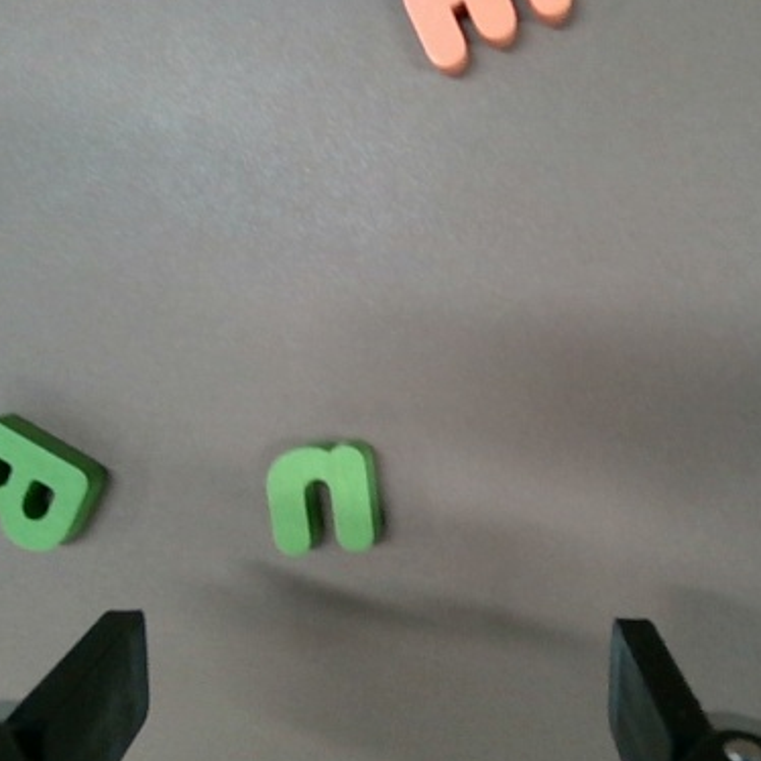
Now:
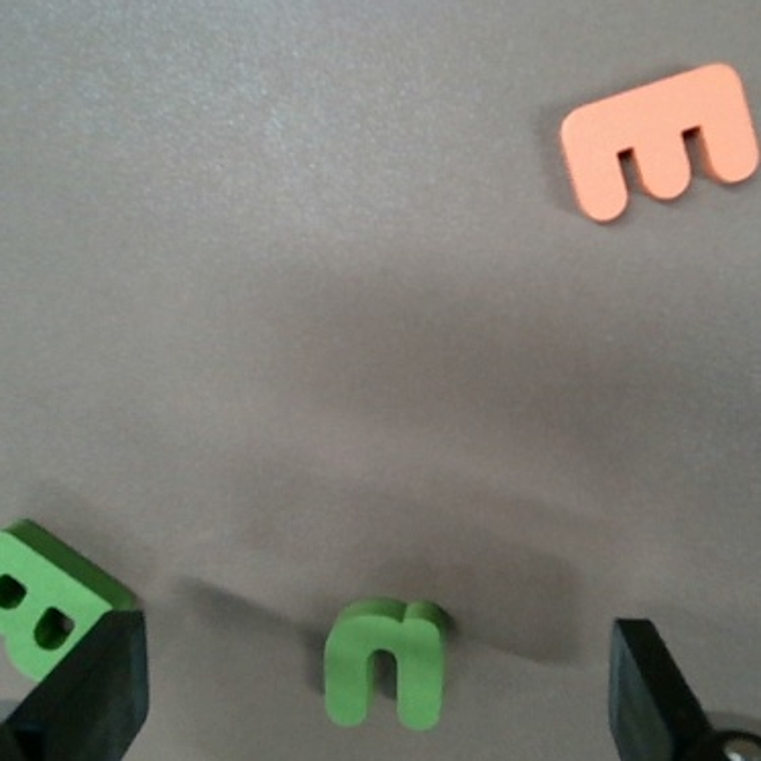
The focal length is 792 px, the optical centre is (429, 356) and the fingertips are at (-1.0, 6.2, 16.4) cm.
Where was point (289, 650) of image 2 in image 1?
[241, 499]
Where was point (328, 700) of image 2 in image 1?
[275, 534]
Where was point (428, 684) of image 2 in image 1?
[359, 504]
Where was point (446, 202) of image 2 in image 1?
[323, 77]
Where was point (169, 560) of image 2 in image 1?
[132, 430]
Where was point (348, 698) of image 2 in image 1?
[293, 530]
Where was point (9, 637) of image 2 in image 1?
[1, 513]
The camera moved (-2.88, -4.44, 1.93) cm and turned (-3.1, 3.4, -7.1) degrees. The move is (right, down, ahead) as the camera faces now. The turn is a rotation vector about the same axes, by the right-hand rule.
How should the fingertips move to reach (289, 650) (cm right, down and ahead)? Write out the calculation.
In image 1: (241, 499)
Lens distortion: small
Corrected for the turn = (241, 499) rotated by (3.1, -3.4, 7.1) degrees = (178, 430)
Disparity in y = 430 − 650 = -220 px
Pixels from centre = 430 − 356 = 74 px
Depth = (focal length × move down − pixels from centre × move ahead) / disparity = (792 × (-4.44) − 74 × 1.93) / (-220) = (-3516.48 − 142.82) / (-220) = -3659.3 / (-220) = 16.6 cm
Right of the camera = (x − centre x) × depth / focal length = (289 − 429) × 16.6 / 792 = -2.9 cm
Down from the camera = (y − centre y) × depth / focal length = (650 − 356) × 16.6 / 792 = 6.2 cm
From the fingertips = (right, down, depth) − fingertips = (-2.9, 6.2, 16.6) − (-1.0, 6.2, 16.4) = (-1.9, 0.0, 0.2) cm
Between the fingers? yes
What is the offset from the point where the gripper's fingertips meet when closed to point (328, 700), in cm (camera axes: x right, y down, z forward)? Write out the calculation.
In image 1: (275, 534)
Lens distortion: small
Corrected for the turn = (275, 534) rotated by (3.1, -3.4, 7.1) degrees = (209, 468)
Disparity in y = 468 − 700 = -232 px
Pixels from centre = 468 − 356 = 112 px
Depth = (focal length × move down − pixels from centre × move ahead) / disparity = (792 × (-4.44) − 112 × 1.93) / (-232) = (-3516.48 − 216.16) / (-232) = -3732.64 / (-232) = 16.1 cm
Right of the camera = (x − centre x) × depth / focal length = (328 − 429) × 16.1 / 792 = -2.1 cm
Down from the camera = (y − centre y) × depth / focal length = (700 − 356) × 16.1 / 792 = 7.0 cm
From the fingertips = (right, down, depth) − fingertips = (-2.1, 7.0, 16.1) − (-1.0, 6.2, 16.4) = (-1.1, 0.8, -0.3) cm
Between the fingers? yes
